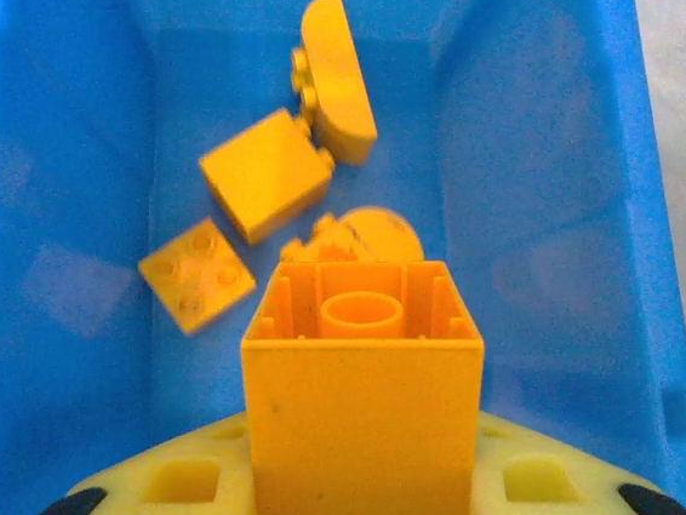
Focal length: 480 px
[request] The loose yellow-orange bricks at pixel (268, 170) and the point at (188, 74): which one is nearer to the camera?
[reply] loose yellow-orange bricks at pixel (268, 170)
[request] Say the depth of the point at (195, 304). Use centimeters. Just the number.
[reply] 17.7
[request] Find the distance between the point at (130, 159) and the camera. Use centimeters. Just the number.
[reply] 17.0
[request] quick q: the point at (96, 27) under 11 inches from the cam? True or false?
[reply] True.
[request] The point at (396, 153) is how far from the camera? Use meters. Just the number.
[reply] 0.217
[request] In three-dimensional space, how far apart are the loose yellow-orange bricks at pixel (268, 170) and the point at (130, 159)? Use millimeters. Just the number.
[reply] 49
